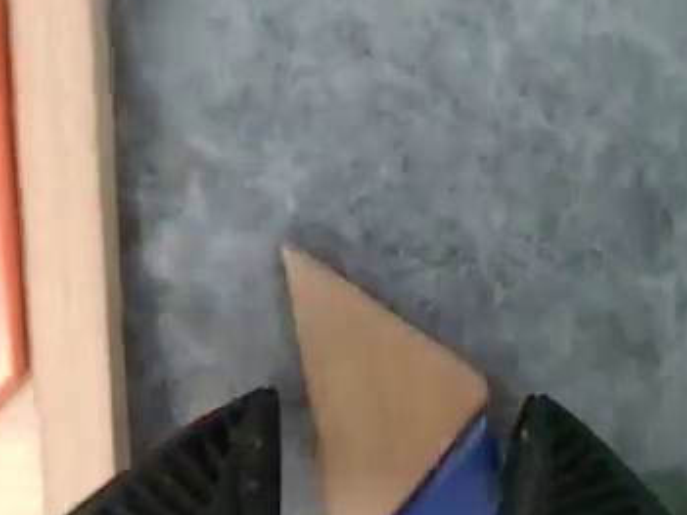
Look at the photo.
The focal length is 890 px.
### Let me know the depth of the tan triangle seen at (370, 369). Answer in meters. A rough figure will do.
Somewhere near 0.12 meters.

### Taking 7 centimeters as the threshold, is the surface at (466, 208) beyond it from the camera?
Yep

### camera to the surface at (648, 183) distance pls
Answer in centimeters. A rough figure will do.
That's 12 centimeters.

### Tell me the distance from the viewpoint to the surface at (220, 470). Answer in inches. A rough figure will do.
I'd estimate 4 inches.

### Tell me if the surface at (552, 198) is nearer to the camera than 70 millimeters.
Nope

